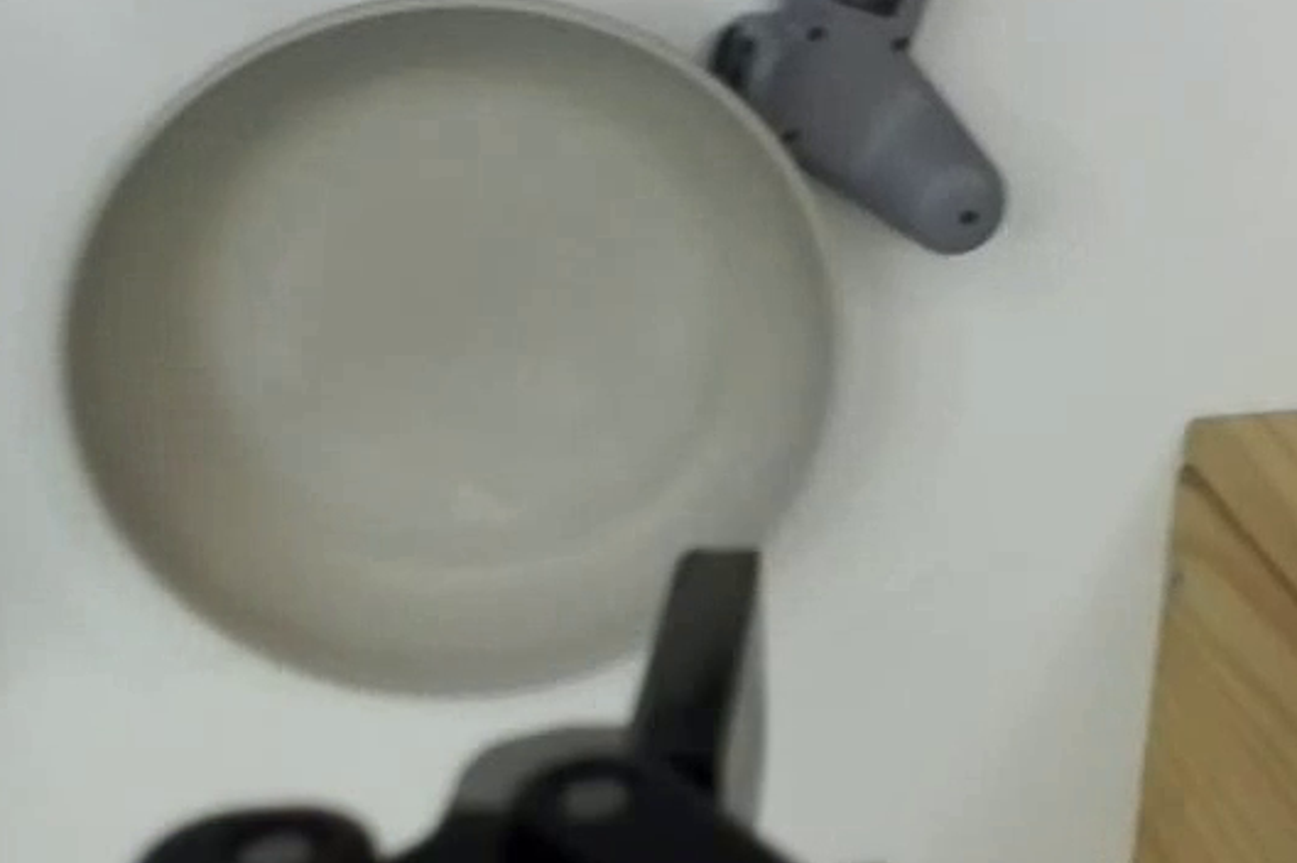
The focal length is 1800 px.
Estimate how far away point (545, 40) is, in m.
0.500
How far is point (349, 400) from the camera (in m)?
0.545
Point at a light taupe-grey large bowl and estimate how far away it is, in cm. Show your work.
Pixel: (447, 344)
Opposite edges: (67, 344), (832, 344)
Apparent size = 832 - 67 = 765 px
Actual size: about 21.4 cm
Distance = focal length * actual size / apparent size = 1800 * 21.4 / 765 = 50.4 cm
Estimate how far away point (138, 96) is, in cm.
50.7
